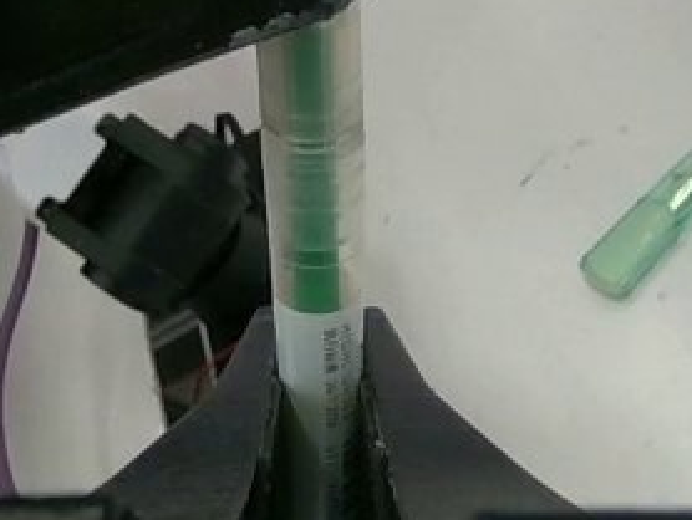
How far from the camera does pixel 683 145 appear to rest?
47.5 cm

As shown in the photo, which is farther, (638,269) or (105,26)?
(638,269)

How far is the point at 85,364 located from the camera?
0.602m

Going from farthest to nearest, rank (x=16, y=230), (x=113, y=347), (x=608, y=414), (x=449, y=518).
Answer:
(x=16, y=230)
(x=113, y=347)
(x=608, y=414)
(x=449, y=518)

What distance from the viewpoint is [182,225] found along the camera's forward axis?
446 mm

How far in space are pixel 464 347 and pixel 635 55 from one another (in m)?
0.177

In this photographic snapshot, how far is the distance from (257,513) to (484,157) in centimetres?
46.6

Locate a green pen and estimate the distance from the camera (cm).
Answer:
(314, 145), 9.0 cm

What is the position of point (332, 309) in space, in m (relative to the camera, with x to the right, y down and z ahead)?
(-0.001, 0.005, 0.102)

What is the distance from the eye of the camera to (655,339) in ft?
1.467

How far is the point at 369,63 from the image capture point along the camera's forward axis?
59.5cm

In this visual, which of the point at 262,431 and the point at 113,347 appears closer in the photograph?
the point at 262,431

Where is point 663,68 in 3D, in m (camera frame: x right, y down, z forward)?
(0.163, -0.098, 0.497)

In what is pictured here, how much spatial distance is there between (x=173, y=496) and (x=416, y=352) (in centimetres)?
42.7

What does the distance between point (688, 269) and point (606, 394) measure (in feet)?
0.226

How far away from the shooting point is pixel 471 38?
563 mm

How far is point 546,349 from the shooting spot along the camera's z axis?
471 millimetres

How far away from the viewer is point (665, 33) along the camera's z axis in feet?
1.652
